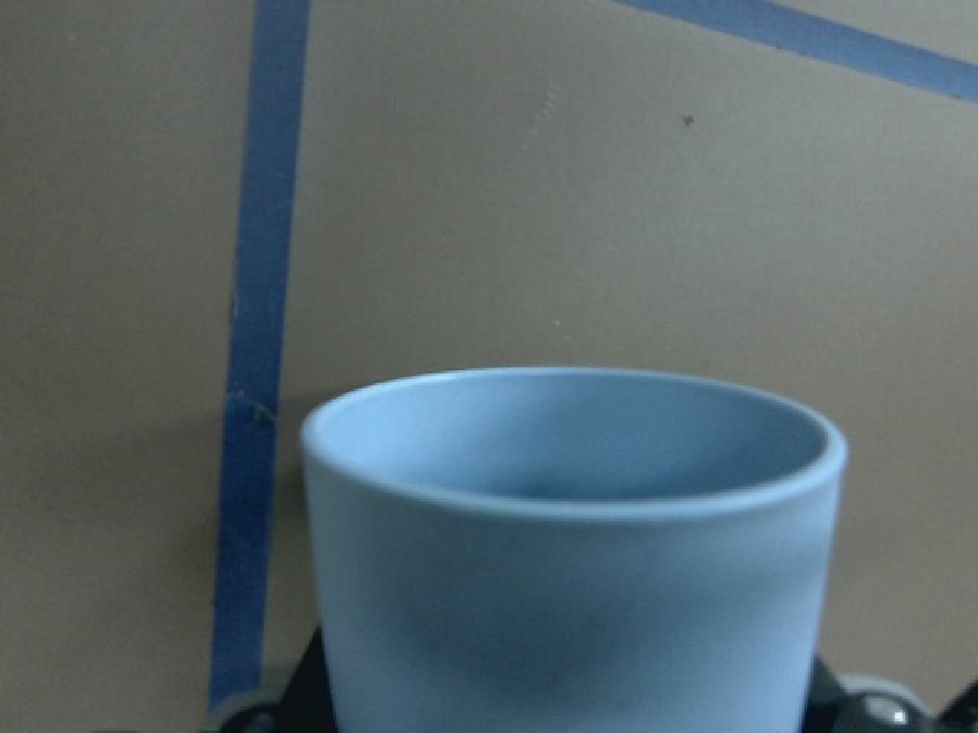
1. From the tips of the fingers, how far is it to the cup at [558, 548]? (Unit: centimeters)
about 7.7 centimeters
